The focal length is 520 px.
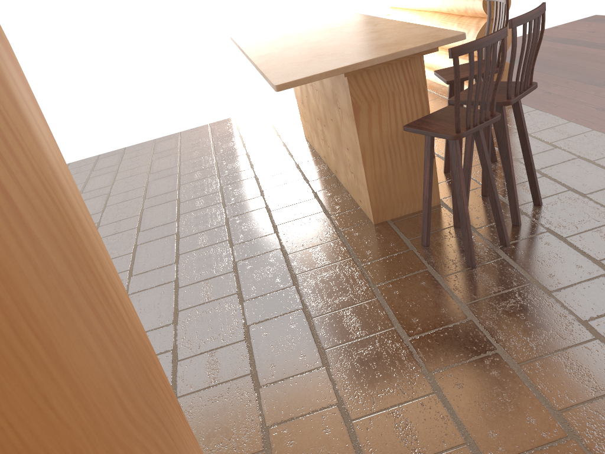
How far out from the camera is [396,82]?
3.51m

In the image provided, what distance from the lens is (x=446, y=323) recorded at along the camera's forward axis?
2801 mm

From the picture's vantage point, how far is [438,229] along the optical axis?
3.67 m

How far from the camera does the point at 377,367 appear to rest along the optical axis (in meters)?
2.63

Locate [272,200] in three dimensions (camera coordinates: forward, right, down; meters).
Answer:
(4.76, -0.28, -0.24)

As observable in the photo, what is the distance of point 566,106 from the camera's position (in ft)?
16.9

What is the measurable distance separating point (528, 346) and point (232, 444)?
4.85 ft

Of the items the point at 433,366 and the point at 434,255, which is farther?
the point at 434,255

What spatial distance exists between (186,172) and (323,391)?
397cm

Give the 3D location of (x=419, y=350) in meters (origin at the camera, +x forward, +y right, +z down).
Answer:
(2.67, 0.60, 0.63)

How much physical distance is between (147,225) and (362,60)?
2.73 m

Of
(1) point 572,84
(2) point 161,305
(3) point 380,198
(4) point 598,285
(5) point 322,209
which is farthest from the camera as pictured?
(1) point 572,84

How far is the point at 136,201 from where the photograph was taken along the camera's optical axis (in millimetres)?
5531

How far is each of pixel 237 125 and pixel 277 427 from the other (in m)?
5.45

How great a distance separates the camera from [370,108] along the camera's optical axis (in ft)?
11.7

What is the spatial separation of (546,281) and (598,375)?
71 cm

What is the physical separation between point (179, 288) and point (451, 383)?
2073 millimetres

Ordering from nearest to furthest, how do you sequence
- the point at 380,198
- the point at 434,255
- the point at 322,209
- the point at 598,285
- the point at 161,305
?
the point at 598,285 < the point at 434,255 < the point at 161,305 < the point at 380,198 < the point at 322,209

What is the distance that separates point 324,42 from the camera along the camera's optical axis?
3984mm

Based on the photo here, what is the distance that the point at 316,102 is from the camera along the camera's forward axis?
4.75 m

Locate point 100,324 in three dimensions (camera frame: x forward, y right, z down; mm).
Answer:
(683, -263, 127)

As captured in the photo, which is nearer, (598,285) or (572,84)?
(598,285)

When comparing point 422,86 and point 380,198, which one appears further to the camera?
point 380,198
